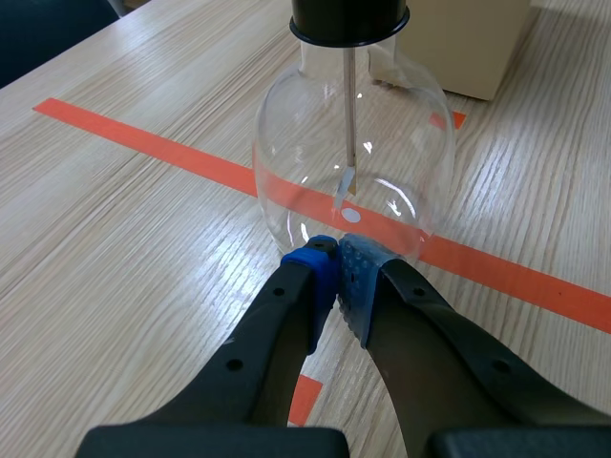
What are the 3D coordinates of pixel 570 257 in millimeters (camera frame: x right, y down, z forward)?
(136, 11, 194)

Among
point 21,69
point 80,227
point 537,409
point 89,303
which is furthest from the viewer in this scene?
point 21,69

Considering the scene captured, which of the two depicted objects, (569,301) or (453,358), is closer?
(453,358)

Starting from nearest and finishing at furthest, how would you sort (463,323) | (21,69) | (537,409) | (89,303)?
1. (537,409)
2. (463,323)
3. (89,303)
4. (21,69)

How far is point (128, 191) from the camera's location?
250 millimetres

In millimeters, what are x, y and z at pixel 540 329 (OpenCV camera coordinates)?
(108, 43, 172)

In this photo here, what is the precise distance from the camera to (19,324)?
0.646ft

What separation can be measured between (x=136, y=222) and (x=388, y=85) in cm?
17.4

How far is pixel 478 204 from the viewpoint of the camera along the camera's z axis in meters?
0.220

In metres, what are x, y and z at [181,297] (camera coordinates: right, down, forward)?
(-0.067, 0.032, 0.198)

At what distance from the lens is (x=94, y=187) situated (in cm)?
25.5

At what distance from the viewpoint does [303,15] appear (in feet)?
0.382

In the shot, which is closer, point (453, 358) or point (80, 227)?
point (453, 358)

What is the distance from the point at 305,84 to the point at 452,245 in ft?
0.398

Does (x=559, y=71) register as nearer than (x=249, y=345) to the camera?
No

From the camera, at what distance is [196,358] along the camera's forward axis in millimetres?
178

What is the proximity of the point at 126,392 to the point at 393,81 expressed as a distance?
0.574ft

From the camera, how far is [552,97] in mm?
273

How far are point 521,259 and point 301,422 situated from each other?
138 mm

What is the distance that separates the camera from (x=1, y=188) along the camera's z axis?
10.40 inches

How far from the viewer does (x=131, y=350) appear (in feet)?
0.600

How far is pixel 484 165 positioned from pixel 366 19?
0.159 meters

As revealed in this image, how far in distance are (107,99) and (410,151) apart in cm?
28.7
